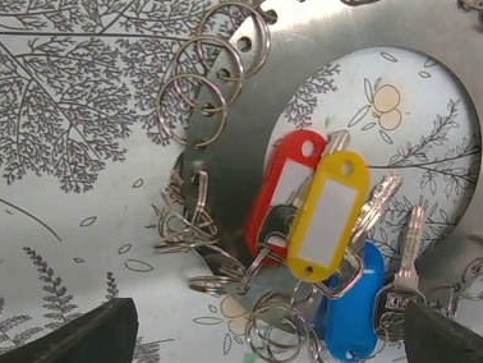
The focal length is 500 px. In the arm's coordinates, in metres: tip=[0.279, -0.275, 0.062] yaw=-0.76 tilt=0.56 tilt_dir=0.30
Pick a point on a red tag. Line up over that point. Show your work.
Red tag: at (295, 160)
Where the gripper would land: (240, 263)
Gap right in the image ≈ 0.021 m
Gap up in the image ≈ 0.036 m
Image right, in the arm's axes = (cos(yaw), sin(yaw)) = (cos(-0.76), sin(-0.76)) = (0.725, -0.689)
Image up, in the arm's axes = (-sin(yaw), cos(yaw)) = (0.689, 0.725)
Move = gap right · image right + gap up · image up = 0.021 · (0.725, -0.689) + 0.036 · (0.689, 0.725) = (0.040, 0.012) m
Target = tip + move = (0.279, -0.275) + (0.040, 0.012) = (0.319, -0.263) m
Distance to move = √(0.040² + 0.012²) = 0.042 m
Lined up before moving (within 0.02 m)? 0.042 ≥ 0.02, so no
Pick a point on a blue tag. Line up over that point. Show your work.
Blue tag: at (352, 339)
Where the gripper would land: (240, 263)
Gap right in the image ≈ 0.041 m
Gap up in the image ≈ -0.033 m
Image right, in the arm's axes = (cos(yaw), sin(yaw)) = (cos(-0.76), sin(-0.76)) = (0.725, -0.689)
Image up, in the arm's axes = (-sin(yaw), cos(yaw)) = (0.689, 0.725)
Move = gap right · image right + gap up · image up = 0.041 · (0.725, -0.689) + (-0.033) · (0.689, 0.725) = (0.007, -0.052) m
Target = tip + move = (0.279, -0.275) + (0.007, -0.052) = (0.286, -0.327) m
Distance to move = √(0.007² + (-0.052)²) = 0.052 m
Lined up before moving (within 0.02 m)? 0.052 ≥ 0.02, so no
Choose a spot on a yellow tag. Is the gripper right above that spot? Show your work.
Yellow tag: at (340, 183)
Where the gripper would land: (240, 263)
Gap right in the image ≈ 0.036 m
Gap up in the image ≈ 0.027 m
Image right, in the arm's axes = (cos(yaw), sin(yaw)) = (cos(-0.76), sin(-0.76)) = (0.725, -0.689)
Image up, in the arm's axes = (-sin(yaw), cos(yaw)) = (0.689, 0.725)
Move = gap right · image right + gap up · image up = 0.036 · (0.725, -0.689) + 0.027 · (0.689, 0.725) = (0.045, -0.005) m
Target = tip + move = (0.279, -0.275) + (0.045, -0.005) = (0.324, -0.280) m
Distance to move = √(0.045² + (-0.005)²) = 0.045 m
Lined up (within 0.02 m)? 0.045 ≥ 0.02, so no
